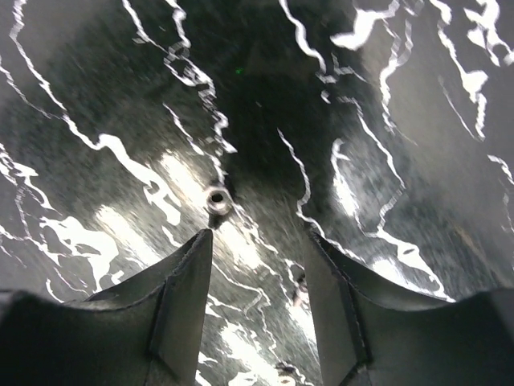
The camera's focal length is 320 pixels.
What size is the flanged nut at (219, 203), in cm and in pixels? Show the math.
Physical size ≈ 1.5 cm
Edge pixels: (219, 186), (219, 215)
Size in the image = 215 - 186 = 29 px
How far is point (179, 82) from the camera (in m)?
0.126
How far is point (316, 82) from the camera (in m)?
0.124
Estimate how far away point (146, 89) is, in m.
0.128
